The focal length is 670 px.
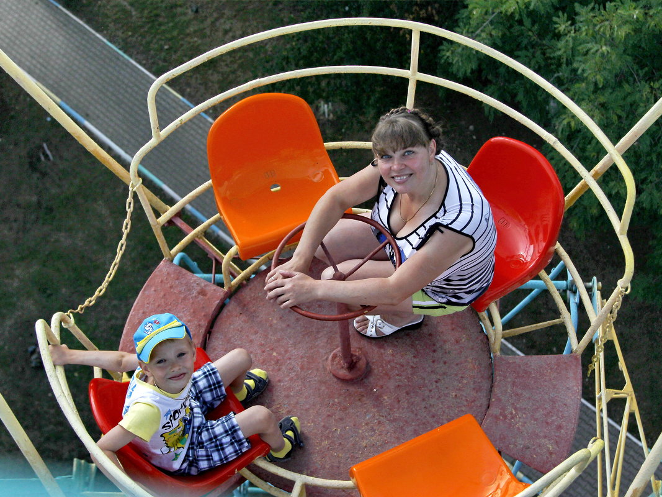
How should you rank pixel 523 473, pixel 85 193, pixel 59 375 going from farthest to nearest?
pixel 85 193 > pixel 523 473 > pixel 59 375

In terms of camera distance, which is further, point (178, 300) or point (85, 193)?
point (85, 193)

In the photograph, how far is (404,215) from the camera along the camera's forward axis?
10.2 ft

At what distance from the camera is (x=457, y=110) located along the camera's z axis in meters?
7.23

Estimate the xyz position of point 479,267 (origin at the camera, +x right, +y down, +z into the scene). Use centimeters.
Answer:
(70, 9, 316)

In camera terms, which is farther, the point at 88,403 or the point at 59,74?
the point at 59,74

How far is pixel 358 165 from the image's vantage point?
6938mm

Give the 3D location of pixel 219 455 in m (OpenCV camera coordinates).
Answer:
(-0.51, 0.96, 3.10)

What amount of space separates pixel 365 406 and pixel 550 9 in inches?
148

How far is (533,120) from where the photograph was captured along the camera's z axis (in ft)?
20.3

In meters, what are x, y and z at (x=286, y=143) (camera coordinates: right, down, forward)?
(-0.27, -0.64, 4.11)

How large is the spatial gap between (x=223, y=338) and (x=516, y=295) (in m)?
3.58

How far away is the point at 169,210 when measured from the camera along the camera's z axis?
401 centimetres

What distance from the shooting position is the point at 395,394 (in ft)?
11.7

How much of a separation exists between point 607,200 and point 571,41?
8.40 feet

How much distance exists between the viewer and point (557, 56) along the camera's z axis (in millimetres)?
5696

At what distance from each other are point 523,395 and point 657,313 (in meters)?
3.57

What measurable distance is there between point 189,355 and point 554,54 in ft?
13.4

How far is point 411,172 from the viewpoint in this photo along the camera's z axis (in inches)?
111

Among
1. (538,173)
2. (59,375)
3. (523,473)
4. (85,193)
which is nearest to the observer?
(59,375)

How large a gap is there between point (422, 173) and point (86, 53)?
6.12 metres

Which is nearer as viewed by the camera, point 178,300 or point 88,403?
point 178,300

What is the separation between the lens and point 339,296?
289 cm
